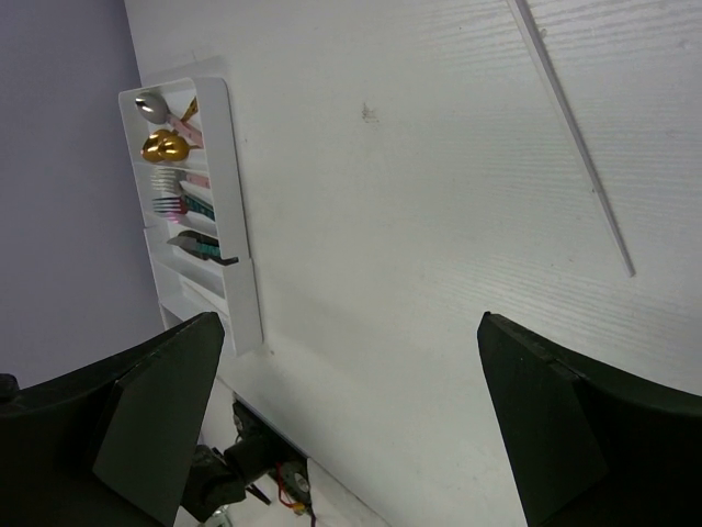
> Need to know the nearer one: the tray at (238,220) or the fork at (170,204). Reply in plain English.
Looking at the tray at (238,220) and the fork at (170,204), what sits nearer the lens is the tray.
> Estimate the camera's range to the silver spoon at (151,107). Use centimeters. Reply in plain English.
In this image, the depth of the silver spoon at (151,107) is roughly 59.4 centimeters.
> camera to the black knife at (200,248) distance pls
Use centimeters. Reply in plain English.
The black knife at (200,248) appears at a camera distance of 62.0 centimeters.
